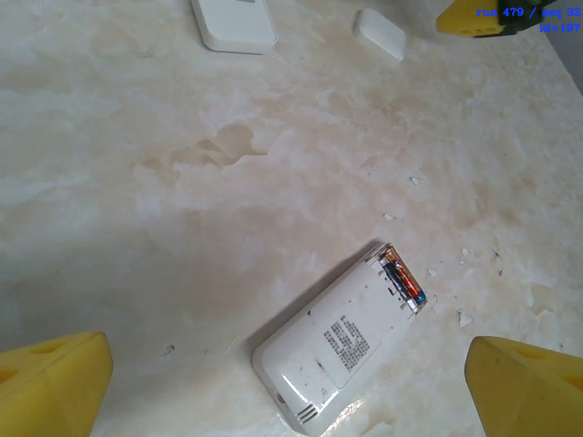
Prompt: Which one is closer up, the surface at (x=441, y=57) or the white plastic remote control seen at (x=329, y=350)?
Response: The white plastic remote control seen at (x=329, y=350).

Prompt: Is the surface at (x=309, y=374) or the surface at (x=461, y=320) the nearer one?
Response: The surface at (x=309, y=374).

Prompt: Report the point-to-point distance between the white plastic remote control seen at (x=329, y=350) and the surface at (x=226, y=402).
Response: 0.060 metres.

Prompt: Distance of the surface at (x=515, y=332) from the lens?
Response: 0.293 metres.

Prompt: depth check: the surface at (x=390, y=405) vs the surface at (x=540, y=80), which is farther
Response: The surface at (x=540, y=80).

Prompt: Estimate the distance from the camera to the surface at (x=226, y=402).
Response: 0.180 metres.

